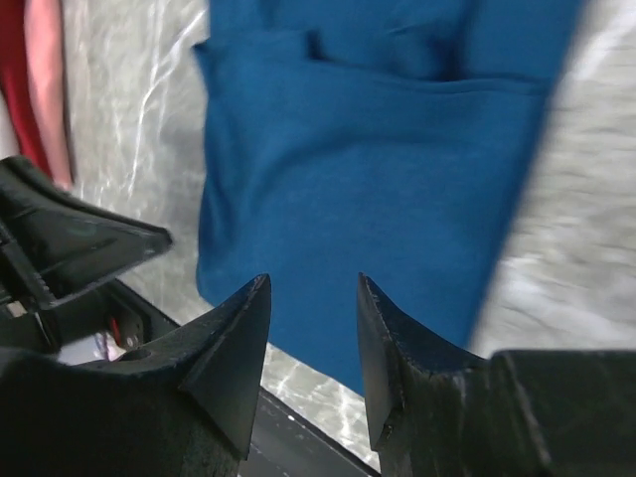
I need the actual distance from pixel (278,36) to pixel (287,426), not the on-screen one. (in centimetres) 29.9 centimeters.
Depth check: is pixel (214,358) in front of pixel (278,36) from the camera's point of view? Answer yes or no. Yes.
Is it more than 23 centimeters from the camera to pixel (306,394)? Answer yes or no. Yes.
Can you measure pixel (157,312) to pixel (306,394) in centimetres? 21.1 centimeters.
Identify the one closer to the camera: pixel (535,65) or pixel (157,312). Pixel (535,65).
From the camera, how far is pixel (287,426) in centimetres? 33.2 centimeters.
